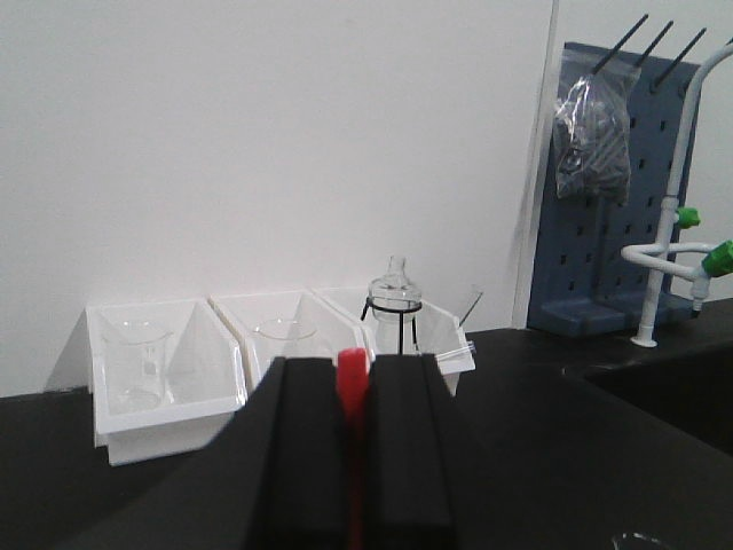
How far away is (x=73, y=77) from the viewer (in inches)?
27.00

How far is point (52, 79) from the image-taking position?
0.676 m

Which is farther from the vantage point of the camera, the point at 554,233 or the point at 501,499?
the point at 554,233

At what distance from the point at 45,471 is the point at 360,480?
2.030 feet

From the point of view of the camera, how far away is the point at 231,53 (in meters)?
0.763

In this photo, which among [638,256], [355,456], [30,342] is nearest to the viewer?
[355,456]

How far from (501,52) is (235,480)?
39.36 inches

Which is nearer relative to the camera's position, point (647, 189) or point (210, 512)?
point (210, 512)

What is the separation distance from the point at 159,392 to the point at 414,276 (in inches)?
18.01

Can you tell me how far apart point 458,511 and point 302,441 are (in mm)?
30

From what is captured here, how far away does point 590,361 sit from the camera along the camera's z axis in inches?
38.38

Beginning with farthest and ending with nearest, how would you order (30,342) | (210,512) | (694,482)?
1. (30,342)
2. (694,482)
3. (210,512)

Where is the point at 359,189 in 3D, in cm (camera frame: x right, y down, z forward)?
(1.3, -9.7, 89.8)

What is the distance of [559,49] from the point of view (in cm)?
100.1

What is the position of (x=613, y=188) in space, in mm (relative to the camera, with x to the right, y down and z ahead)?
(478, -114, 1036)

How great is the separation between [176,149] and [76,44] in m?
0.165

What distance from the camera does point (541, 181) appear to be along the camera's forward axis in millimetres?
1048

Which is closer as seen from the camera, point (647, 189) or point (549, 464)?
point (549, 464)

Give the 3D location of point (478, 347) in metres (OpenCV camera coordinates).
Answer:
(0.225, 0.171, 1.001)

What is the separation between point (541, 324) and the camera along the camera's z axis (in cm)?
109.1

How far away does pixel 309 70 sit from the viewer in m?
0.817

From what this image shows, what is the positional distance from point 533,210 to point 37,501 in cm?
88.6

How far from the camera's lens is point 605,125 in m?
1.010
